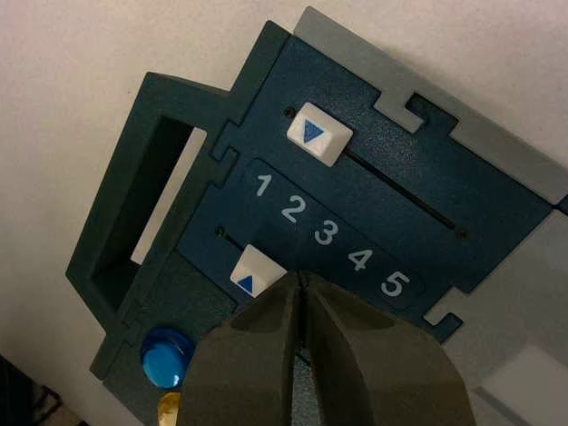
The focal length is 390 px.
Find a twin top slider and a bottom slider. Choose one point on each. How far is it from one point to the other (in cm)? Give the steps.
Twin top slider: at (318, 134), depth: about 12.1 cm
Bottom slider: at (257, 272), depth: about 14.9 cm
Offset across the image: about 5.2 cm
Depth offset = 14.9 - 12.1 = 2.8 cm
Distance = sqrt(offset across the image^2 + depth offset^2) = sqrt(5.2^2 + 2.8^2) = 5.9 cm
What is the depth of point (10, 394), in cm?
38.9
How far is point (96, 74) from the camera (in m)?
0.272
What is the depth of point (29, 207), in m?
0.328
